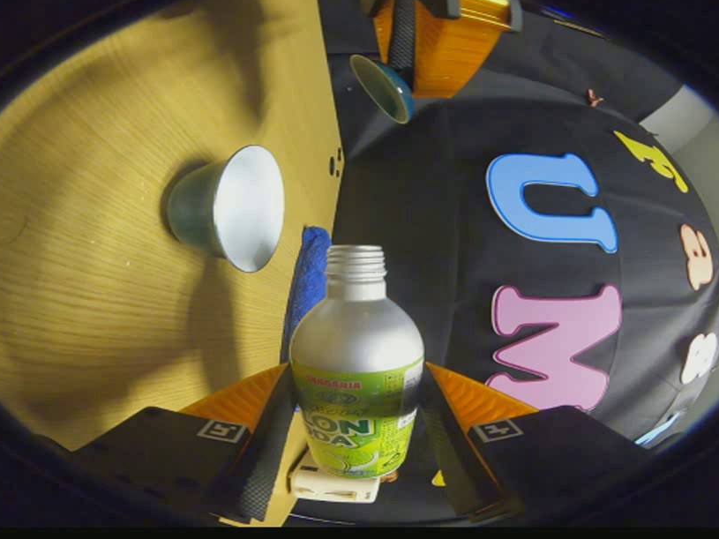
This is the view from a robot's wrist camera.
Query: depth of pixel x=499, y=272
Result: 48.7 cm.
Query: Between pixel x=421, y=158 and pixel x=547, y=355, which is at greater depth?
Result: Pixel x=421, y=158.
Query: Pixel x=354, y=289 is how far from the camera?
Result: 11.8 cm.
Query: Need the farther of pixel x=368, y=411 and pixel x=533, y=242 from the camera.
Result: Pixel x=533, y=242.
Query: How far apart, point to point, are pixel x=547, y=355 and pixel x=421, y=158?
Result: 54.3 cm.
